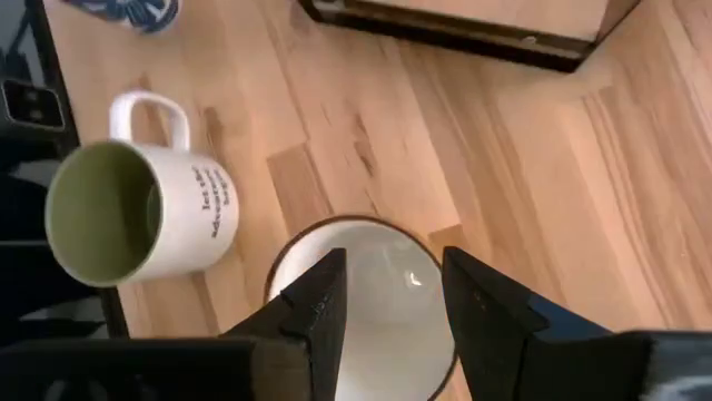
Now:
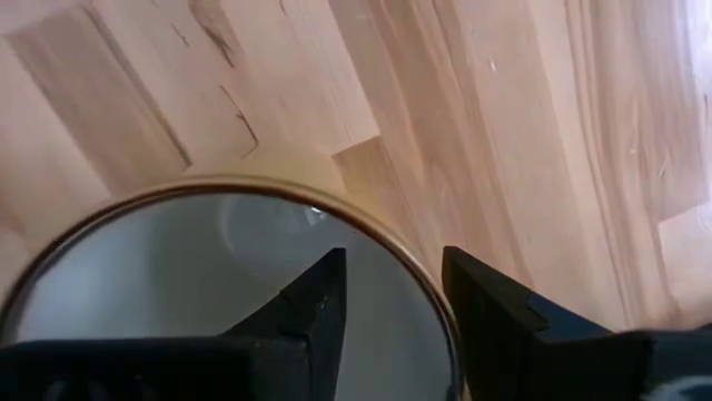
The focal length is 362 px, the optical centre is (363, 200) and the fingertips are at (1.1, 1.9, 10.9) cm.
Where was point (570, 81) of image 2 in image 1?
[610, 196]
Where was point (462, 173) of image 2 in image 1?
[521, 254]
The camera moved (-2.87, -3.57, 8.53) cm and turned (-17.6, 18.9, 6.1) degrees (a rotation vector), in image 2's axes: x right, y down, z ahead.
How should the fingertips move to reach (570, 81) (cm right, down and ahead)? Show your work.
In image 1: (610, 196)
Lens distortion: small
With the camera's turn undone = (610, 196) rotated by (17.6, -18.9, -6.1) degrees = (464, 71)
Disparity in x = 464 - 570 = -106 px
Pixels from centre = 464 - 363 = 101 px
Depth = (focal length * move right - pixels from centre * move ahead) / disparity = (362 * (-2.87) - 101 * 8.53) / (-106) = (-1038.94 - 861.53) / (-106) = -1900.47 / (-106) = 17.9 cm
Right of the camera = (x - centre x) * depth / focal length = (570 - 363) * 17.9 / 362 = 10.2 cm
Down from the camera = (y - centre y) * depth / focal length = (81 - 200) * 17.9 / 362 = -5.9 cm
Offset = (right, down, depth) - fingertips = (10.2, -5.9, 17.9) - (1.1, 1.9, 10.9) = (9.1, -7.8, 7.0) cm
Between the fingers? no
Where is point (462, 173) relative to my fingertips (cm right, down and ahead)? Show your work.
In image 1: (521, 254)
Lens distortion: small
With the camera's turn undone = (521, 254) rotated by (17.6, -18.9, -6.1) degrees = (391, 131)
Disparity in x = 391 - 462 = -71 px
Pixels from centre = 391 - 363 = 28 px
Depth = (focal length * move right - pixels from centre * move ahead) / disparity = (362 * (-2.87) - 28 * 8.53) / (-71) = (-1038.94 - 238.84) / (-71) = -1277.78 / (-71) = 18.0 cm
Right of the camera = (x - centre x) * depth / focal length = (462 - 363) * 18.0 / 362 = 4.9 cm
Down from the camera = (y - centre y) * depth / focal length = (173 - 200) * 18.0 / 362 = -1.3 cm
Offset = (right, down, depth) - fingertips = (4.9, -1.3, 18.0) - (1.1, 1.9, 10.9) = (3.8, -3.2, 7.1) cm
Between the fingers? no
